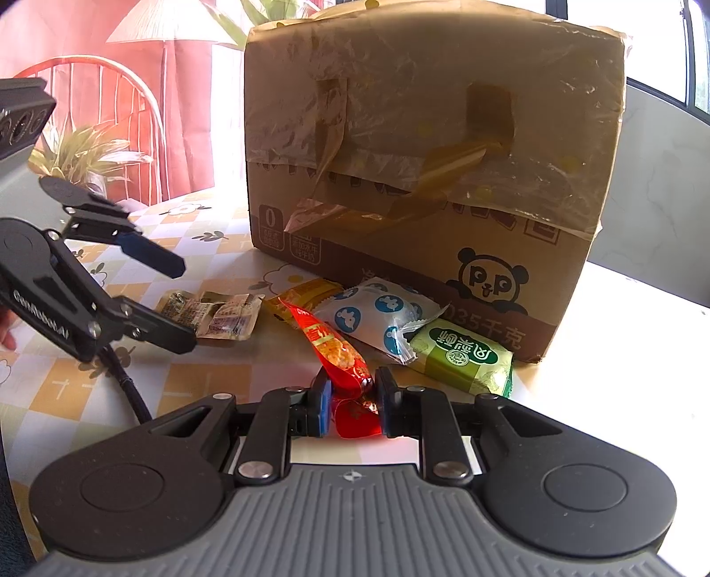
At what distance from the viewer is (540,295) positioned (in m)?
0.18

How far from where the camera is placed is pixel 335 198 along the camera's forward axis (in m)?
0.23

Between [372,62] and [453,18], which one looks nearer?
[453,18]

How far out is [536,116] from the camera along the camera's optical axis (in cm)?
13.5

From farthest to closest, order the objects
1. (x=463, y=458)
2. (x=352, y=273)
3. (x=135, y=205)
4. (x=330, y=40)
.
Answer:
(x=135, y=205) → (x=352, y=273) → (x=330, y=40) → (x=463, y=458)

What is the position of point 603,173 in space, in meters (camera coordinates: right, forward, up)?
(0.130, 0.127, 0.062)

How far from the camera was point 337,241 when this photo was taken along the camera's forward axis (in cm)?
26.0

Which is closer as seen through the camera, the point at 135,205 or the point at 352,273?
the point at 352,273

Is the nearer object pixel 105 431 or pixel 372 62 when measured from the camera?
pixel 105 431

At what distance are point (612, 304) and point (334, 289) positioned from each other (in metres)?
0.29

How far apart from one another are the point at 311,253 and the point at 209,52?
536 mm

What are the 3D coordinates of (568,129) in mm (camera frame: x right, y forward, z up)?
(110, 128, 84)

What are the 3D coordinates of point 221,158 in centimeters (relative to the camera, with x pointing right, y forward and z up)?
(-27.6, 62.0, 28.5)

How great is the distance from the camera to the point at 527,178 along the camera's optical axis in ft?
0.50

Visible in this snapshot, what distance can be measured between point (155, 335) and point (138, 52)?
0.55 metres

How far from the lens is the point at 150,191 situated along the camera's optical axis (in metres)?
0.51

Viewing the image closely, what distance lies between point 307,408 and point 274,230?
0.23 m

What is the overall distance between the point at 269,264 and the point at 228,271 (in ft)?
0.13

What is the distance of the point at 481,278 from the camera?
0.651 feet

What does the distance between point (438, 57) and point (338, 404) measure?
187mm

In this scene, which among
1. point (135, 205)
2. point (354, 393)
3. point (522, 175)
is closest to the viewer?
point (354, 393)

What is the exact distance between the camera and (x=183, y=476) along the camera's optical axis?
50mm

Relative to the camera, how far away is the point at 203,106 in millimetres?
528
